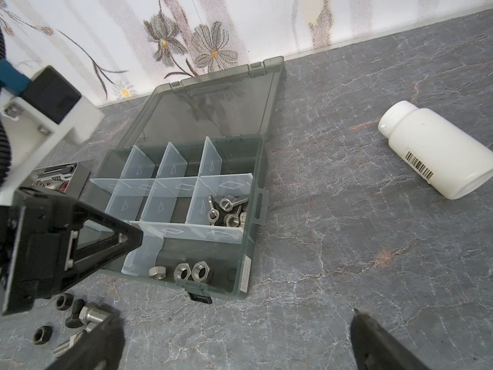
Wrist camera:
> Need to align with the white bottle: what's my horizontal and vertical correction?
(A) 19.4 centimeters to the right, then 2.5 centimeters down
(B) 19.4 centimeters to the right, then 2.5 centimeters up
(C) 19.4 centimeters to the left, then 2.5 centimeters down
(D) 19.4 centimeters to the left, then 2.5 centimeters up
(B)
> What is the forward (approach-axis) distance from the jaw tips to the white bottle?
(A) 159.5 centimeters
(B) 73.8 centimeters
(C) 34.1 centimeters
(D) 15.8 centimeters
(D)
